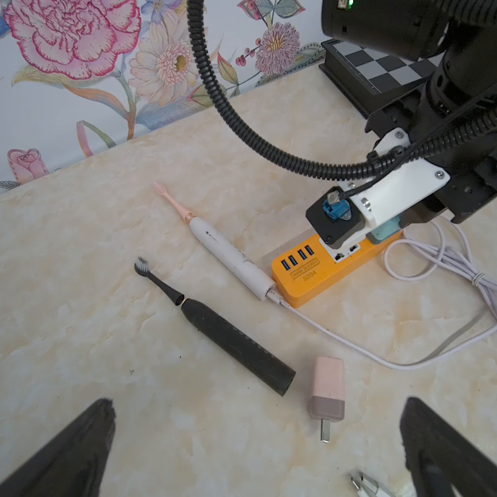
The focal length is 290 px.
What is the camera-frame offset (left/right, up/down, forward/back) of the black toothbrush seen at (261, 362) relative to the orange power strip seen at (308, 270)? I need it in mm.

49 to the left, then 80 down, then 33 back

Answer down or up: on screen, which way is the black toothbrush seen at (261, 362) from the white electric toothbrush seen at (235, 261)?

down

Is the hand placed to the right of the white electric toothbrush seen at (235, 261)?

Yes.

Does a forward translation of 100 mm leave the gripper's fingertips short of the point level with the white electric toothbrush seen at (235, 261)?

Yes.

